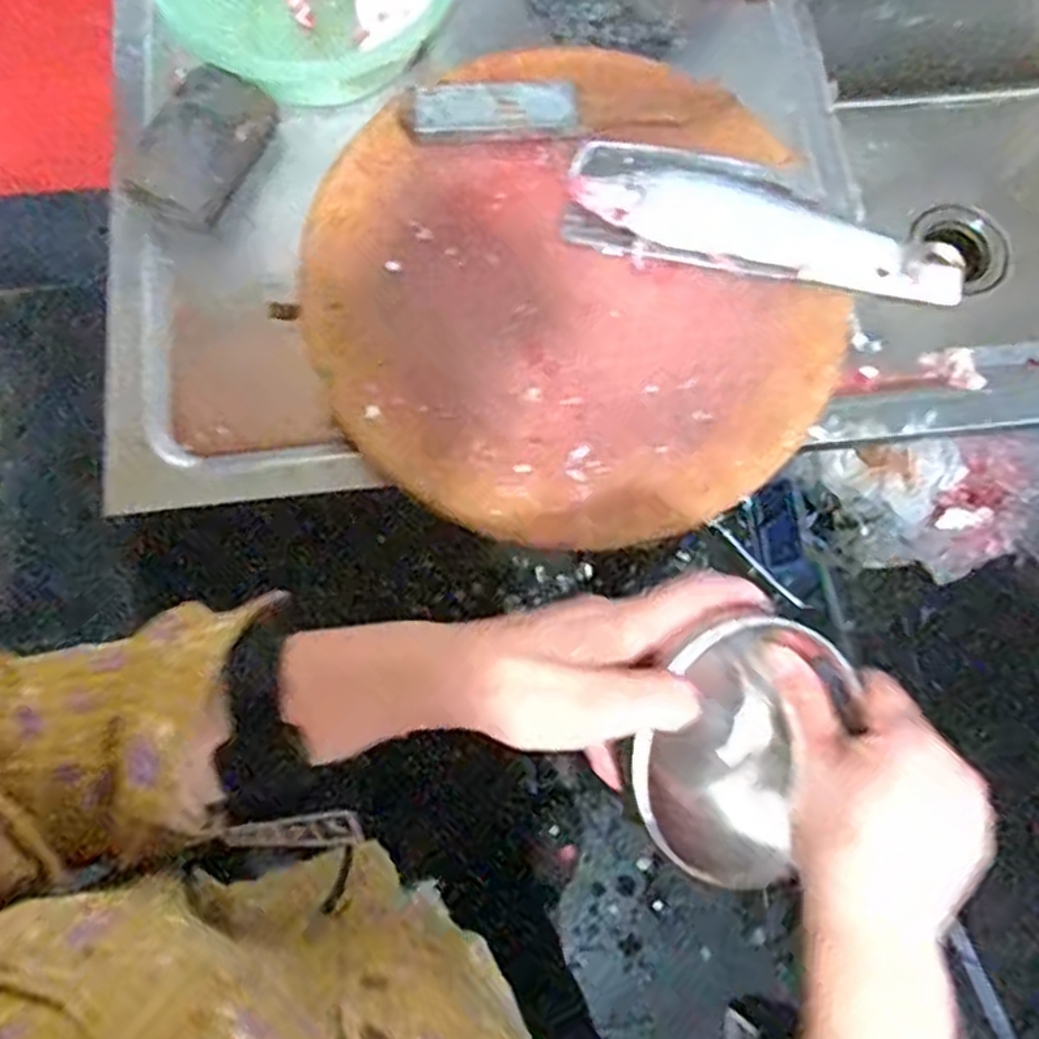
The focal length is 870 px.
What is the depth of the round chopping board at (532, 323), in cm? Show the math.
Edge pixels: (296, 305), (853, 309)
Physical size ≈ 42.3 cm
Size in the image = √((853 − 296)² + (309 − 305)²) = 557 px
Depth = focal length × physical size / size in the image = 870 × 42.3 / 557 = 66.1 cm
